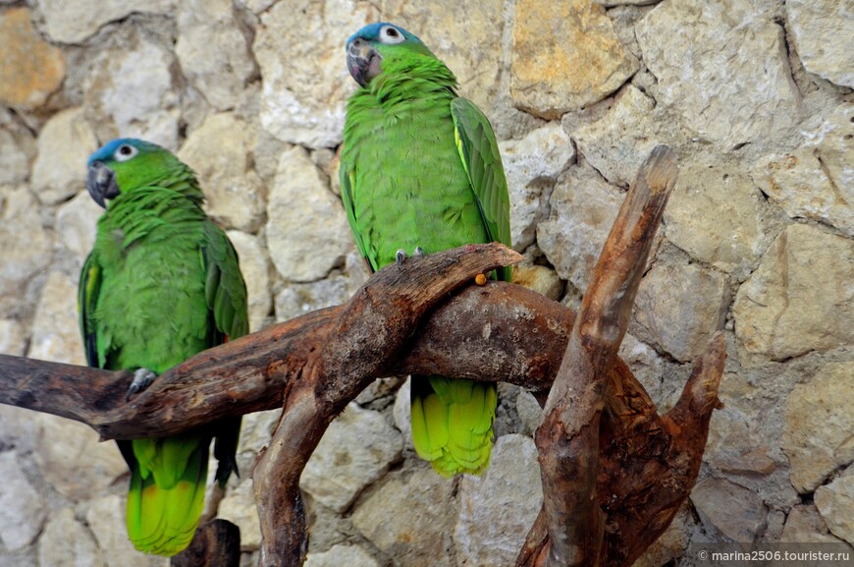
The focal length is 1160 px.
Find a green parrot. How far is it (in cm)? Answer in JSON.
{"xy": [423, 207], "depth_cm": 90.4}
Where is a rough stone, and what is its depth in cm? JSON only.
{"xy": [304, 221], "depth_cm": 113.8}
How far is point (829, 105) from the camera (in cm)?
88.1
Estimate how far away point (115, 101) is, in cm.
123.3
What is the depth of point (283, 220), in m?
1.147
